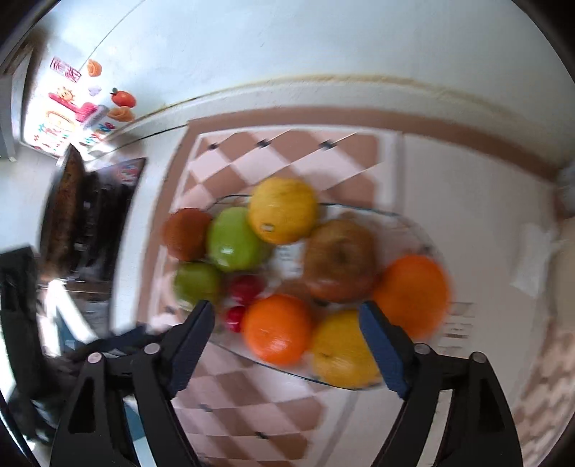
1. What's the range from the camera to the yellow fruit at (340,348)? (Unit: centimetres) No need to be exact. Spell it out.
thirteen centimetres
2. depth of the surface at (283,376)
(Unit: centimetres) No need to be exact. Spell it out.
twenty centimetres
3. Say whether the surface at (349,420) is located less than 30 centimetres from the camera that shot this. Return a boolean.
true
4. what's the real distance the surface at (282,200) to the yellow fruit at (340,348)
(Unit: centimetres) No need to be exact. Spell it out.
eleven centimetres
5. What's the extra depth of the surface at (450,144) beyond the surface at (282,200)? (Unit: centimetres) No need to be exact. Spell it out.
three centimetres
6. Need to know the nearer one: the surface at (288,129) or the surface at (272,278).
the surface at (272,278)
